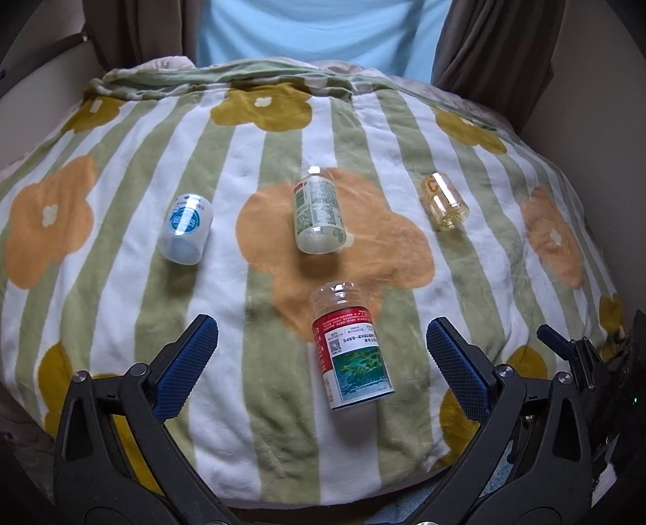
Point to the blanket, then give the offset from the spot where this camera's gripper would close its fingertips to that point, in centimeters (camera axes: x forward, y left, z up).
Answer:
[120, 303], offset (9.8, 25.2, -3.3)

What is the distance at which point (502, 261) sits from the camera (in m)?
0.345

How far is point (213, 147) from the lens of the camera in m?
0.409

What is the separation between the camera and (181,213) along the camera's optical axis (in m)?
0.260

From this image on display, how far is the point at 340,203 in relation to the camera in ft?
1.237

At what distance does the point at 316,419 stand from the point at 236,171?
37.9 cm

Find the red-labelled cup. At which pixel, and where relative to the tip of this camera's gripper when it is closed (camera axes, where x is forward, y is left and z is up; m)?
[350, 346], offset (0.072, -0.023, -0.049)

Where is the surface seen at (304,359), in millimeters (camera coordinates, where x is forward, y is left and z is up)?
(246, 20, -117)

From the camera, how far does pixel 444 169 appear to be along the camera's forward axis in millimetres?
458

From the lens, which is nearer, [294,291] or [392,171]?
[294,291]

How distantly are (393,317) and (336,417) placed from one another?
0.438 ft

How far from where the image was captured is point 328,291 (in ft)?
0.799

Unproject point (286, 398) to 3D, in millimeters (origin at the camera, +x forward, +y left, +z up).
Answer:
(217, 38, -151)

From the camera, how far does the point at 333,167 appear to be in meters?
0.425

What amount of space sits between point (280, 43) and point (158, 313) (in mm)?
1097

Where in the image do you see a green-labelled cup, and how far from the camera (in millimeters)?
(318, 211), 291 millimeters

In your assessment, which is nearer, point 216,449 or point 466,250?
point 216,449

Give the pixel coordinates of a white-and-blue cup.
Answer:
[184,229]

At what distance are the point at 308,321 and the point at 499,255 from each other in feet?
1.112

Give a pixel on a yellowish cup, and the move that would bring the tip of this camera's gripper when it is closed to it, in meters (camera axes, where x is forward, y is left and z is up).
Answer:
(443, 195), offset (0.225, -0.189, 0.120)

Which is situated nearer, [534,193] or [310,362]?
[310,362]

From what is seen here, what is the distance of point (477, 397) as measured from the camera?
0.207 ft
